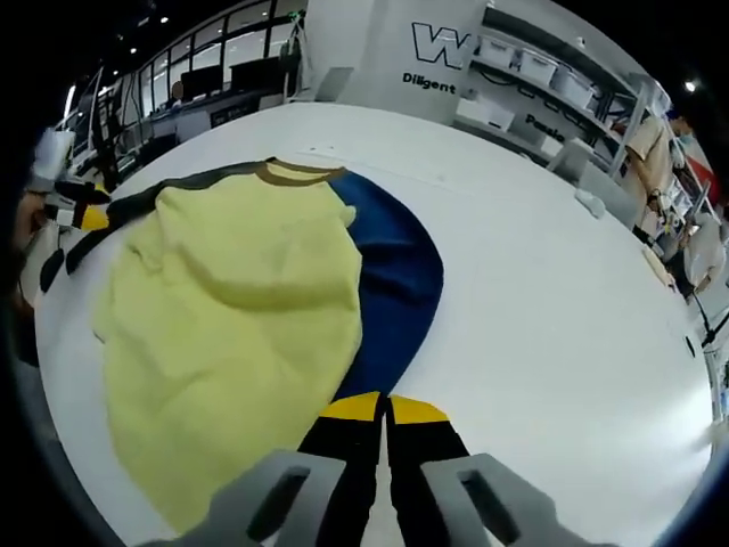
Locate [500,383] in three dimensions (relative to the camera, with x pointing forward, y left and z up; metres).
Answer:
(0.146, -0.089, -0.071)

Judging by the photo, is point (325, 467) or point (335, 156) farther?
point (335, 156)

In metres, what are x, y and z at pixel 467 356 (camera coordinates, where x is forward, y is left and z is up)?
(0.159, -0.065, -0.051)

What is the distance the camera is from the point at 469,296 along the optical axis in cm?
19.7

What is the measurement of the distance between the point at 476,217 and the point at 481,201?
0.202ft

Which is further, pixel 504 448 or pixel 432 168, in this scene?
pixel 432 168

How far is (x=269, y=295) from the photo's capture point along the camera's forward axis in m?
0.161

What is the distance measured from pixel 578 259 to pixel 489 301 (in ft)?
0.810

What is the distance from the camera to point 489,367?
15.4 cm

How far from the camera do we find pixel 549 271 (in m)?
0.244

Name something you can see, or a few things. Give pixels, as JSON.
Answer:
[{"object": "collar", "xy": [299, 173]}, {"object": "blue sleeve", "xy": [393, 285]}]

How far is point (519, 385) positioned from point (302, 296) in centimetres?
17.4

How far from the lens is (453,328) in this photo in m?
0.174

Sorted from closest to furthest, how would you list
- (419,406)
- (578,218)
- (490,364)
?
(419,406) → (490,364) → (578,218)

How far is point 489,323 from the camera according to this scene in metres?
0.181

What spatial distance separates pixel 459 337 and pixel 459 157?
47.3 cm

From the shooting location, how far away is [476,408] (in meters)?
0.133

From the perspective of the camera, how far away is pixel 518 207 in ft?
1.151
